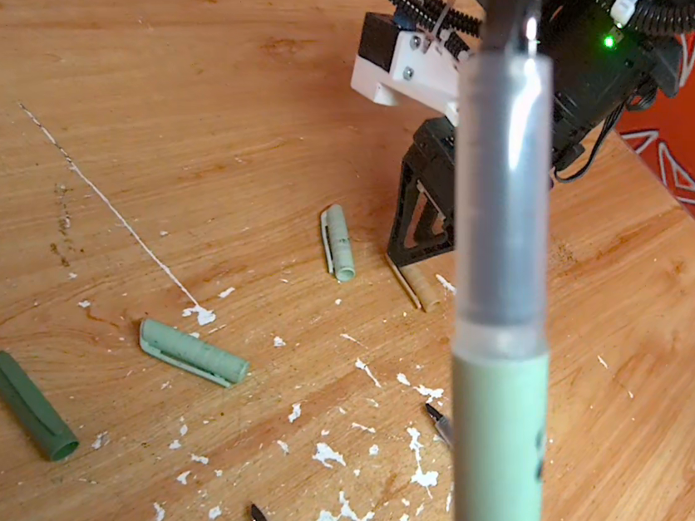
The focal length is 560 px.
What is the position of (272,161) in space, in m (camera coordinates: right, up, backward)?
(-0.049, 0.068, -0.453)

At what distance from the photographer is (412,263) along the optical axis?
1.285 ft

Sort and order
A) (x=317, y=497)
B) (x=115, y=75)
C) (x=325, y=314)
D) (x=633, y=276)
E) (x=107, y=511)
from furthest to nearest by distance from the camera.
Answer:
(x=633, y=276) → (x=115, y=75) → (x=325, y=314) → (x=317, y=497) → (x=107, y=511)

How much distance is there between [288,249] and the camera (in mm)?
406

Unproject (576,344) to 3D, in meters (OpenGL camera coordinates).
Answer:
(0.189, -0.064, -0.427)

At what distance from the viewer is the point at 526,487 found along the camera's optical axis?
0.182ft

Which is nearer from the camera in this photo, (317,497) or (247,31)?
(317,497)

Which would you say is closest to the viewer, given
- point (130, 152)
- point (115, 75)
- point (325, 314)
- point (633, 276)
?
point (325, 314)

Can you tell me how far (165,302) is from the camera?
358 mm

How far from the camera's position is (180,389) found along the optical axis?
1.079 ft

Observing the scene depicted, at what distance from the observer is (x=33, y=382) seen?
1.002 feet

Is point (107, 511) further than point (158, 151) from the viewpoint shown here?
No

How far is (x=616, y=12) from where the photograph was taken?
0.24m

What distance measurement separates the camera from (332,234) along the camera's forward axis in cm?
41.2

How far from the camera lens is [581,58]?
0.890 ft

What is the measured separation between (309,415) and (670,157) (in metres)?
0.61

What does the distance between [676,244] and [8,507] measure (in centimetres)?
58.9

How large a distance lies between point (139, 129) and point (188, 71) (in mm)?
74

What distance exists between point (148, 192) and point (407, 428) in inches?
8.59

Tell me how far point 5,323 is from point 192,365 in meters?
0.09

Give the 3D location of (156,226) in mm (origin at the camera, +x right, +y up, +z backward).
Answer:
(-111, 18, -389)

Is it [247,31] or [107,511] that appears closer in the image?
[107,511]

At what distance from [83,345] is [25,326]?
2.7cm
